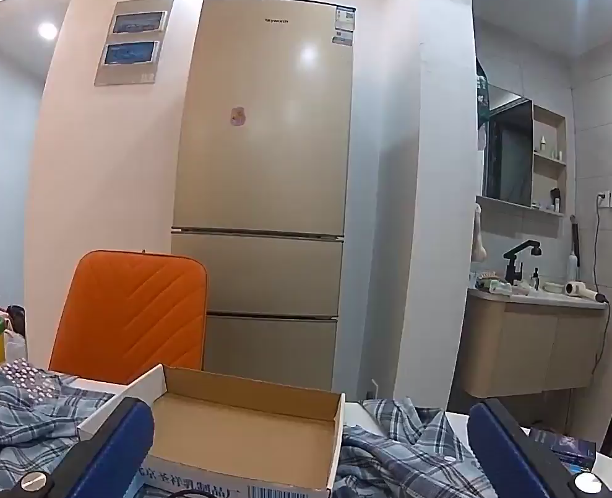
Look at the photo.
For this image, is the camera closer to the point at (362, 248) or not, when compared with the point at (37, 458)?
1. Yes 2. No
2
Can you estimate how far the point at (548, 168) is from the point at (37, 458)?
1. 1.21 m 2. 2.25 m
2
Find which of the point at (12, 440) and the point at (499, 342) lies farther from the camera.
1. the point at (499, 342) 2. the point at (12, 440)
1
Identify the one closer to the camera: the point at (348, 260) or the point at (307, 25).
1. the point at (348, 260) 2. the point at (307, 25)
2
